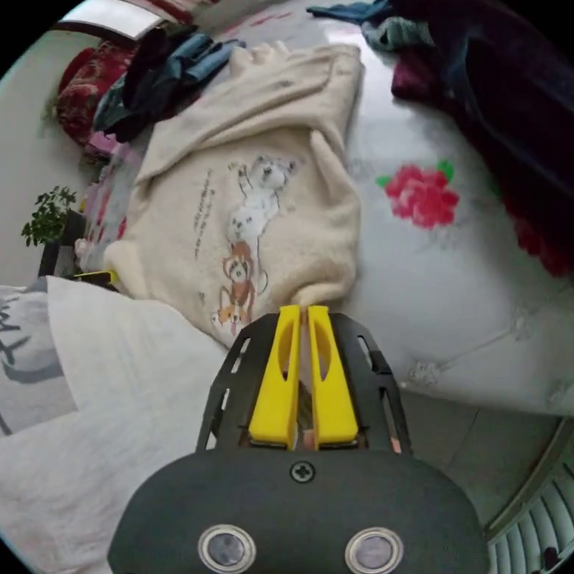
What's the range from the camera to pixel [268, 284]? (in mm)
225
Pixel [198, 323] and pixel [377, 181]: which is further from the camera?
pixel [198, 323]
From this vantage point, how far off is pixel [281, 166]? (in mm)
265
What distance is pixel [168, 264] from the camera at? (in mm)
350
Quick one: depth of pixel [236, 230]? (in mm)
269
Checking: how far is pixel [346, 188] from my camera right now? (in mm)
211
